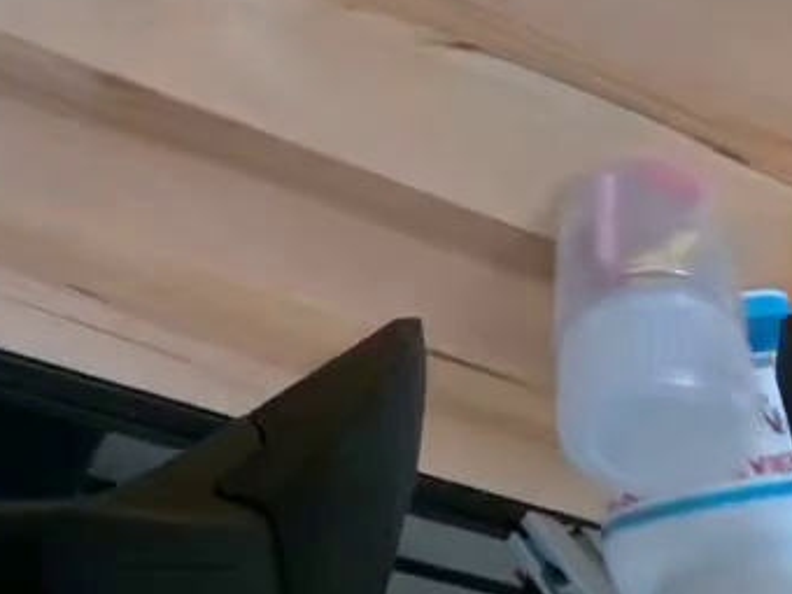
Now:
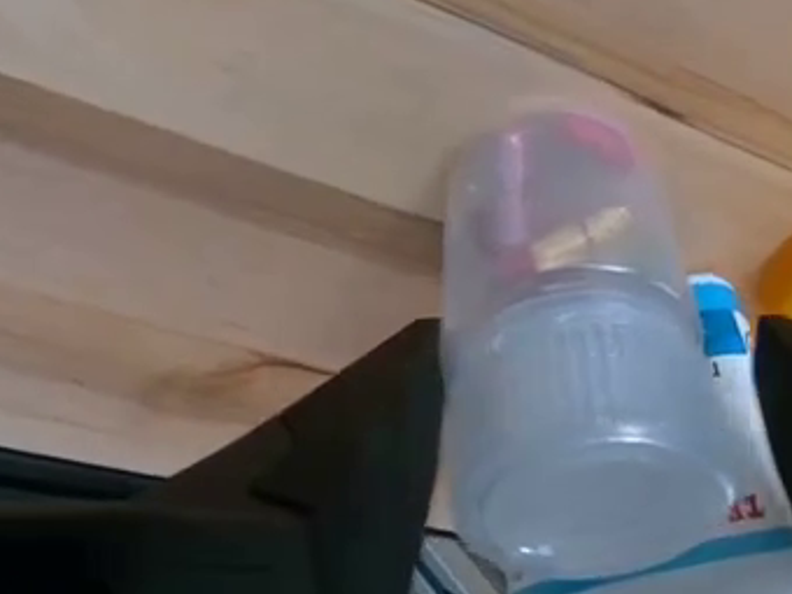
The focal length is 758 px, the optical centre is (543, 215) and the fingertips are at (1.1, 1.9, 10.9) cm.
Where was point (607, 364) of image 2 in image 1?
[676, 331]
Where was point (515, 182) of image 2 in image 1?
[608, 211]
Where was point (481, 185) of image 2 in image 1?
[583, 212]
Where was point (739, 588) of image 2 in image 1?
[775, 522]
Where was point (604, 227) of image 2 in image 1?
[676, 245]
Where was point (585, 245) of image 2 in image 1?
[661, 257]
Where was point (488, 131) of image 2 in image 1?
[591, 172]
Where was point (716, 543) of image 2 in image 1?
[753, 487]
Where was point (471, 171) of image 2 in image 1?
[576, 201]
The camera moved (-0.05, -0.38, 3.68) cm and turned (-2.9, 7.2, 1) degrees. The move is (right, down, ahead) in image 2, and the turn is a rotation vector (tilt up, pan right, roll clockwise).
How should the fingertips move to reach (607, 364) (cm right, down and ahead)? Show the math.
In image 1: (676, 331)
Lens distortion: small
Corrected for the turn = (676, 331) rotated by (2.9, -7.2, -1) degrees = (581, 289)
Shift in y = 289 - 364 = -75 px
Pixels from centre = 289 - 215 = 74 px
Depth = (focal length * move down - pixels from centre * move ahead) / shift = (758 * (-0.38) - 74 * 3.68) / (-75) = (-288.04 - 272.32) / (-75) = -560.36 / (-75) = 7.5 cm
Right of the camera = (x - centre x) * depth / focal length = (607 - 543) * 7.5 / 758 = 0.6 cm
Down from the camera = (y - centre y) * depth / focal length = (364 - 215) * 7.5 / 758 = 1.5 cm
Offset = (right, down, depth) - fingertips = (0.6, 1.5, 7.5) - (1.1, 1.9, 10.9) = (-0.5, -0.4, -3.4) cm
Is that point where the fingertips would close? maybe
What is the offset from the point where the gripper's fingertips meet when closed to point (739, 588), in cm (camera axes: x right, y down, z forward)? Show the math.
In image 1: (775, 522)
Lens distortion: small
Corrected for the turn = (775, 522) rotated by (2.9, -7.2, -1) degrees = (676, 467)
Shift in y = 467 - 588 = -121 px
Pixels from centre = 467 - 215 = 252 px
Depth = (focal length * move down - pixels from centre * move ahead) / shift = (758 * (-0.38) - 252 * 3.68) / (-121) = (-288.04 - 927.36) / (-121) = -1215.4 / (-121) = 10.0 cm
Right of the camera = (x - centre x) * depth / focal length = (739 - 543) * 10.0 / 758 = 2.6 cm
Down from the camera = (y - centre y) * depth / focal length = (588 - 215) * 10.0 / 758 = 4.9 cm
Offset = (right, down, depth) - fingertips = (2.6, 4.9, 10.0) - (1.1, 1.9, 10.9) = (1.5, 3.0, -0.9) cm
Is that point where the fingertips would close? no
